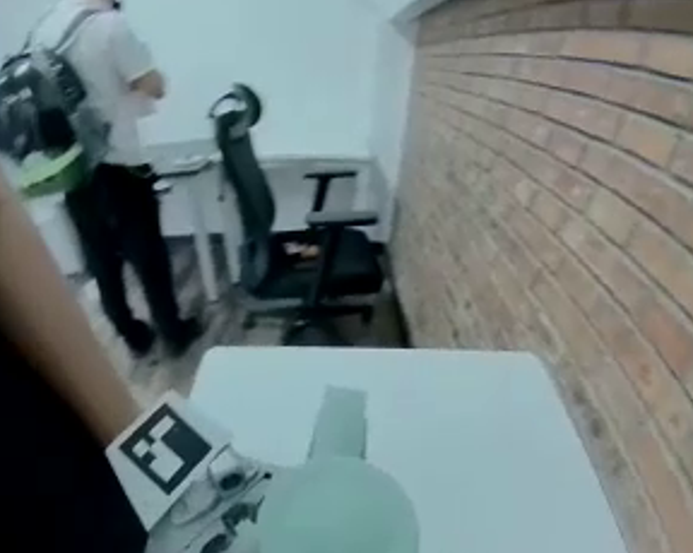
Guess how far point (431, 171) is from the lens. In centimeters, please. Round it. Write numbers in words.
one hundred fifty centimetres
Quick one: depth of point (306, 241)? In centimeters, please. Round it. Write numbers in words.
one hundred sixty-eight centimetres
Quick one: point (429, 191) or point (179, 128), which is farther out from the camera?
point (179, 128)
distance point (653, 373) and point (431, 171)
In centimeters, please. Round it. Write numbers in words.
one hundred twenty-six centimetres
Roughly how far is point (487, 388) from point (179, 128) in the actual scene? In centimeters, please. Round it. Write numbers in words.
two hundred thirty centimetres
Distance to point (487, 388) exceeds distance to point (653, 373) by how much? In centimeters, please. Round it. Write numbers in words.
eighteen centimetres
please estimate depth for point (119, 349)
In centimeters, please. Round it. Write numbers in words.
one hundred sixty-eight centimetres
